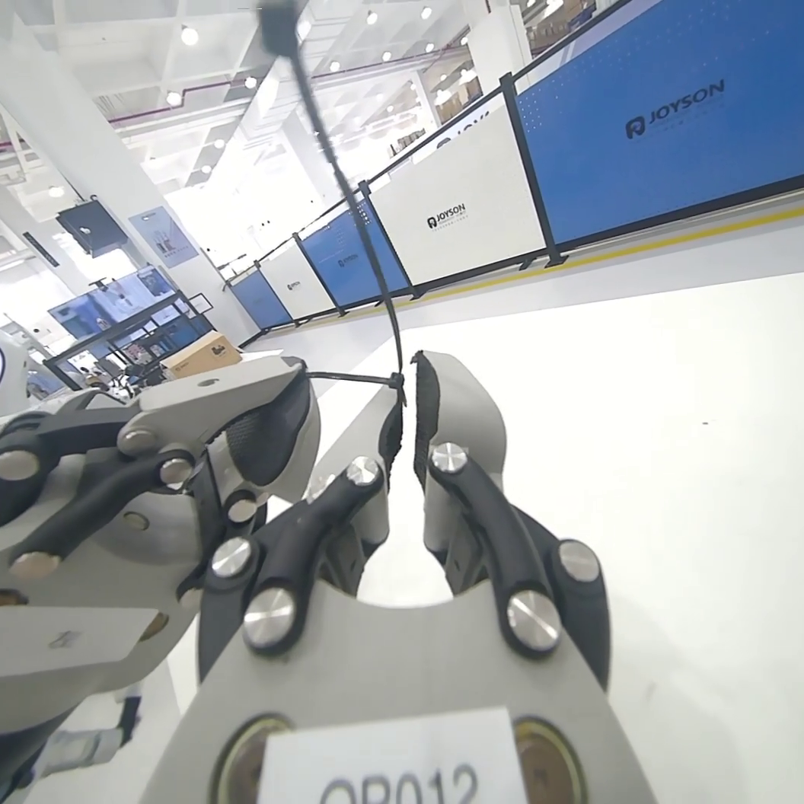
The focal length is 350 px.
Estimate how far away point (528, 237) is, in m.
2.24
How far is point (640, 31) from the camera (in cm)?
147.9
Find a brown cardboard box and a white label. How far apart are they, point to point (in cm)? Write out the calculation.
Brown cardboard box: pixel (210, 352), depth: about 149.7 cm
White label: pixel (51, 640), depth: about 9.6 cm
Difference in the image plane: about 81.9 cm
Depth difference = 149.7 - 9.6 = 140.1 cm
Distance = sqrt(difference in the image plane^2 + depth difference^2) = sqrt(81.9^2 + 140.1^2) = 162.3 cm
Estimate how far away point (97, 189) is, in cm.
343.4
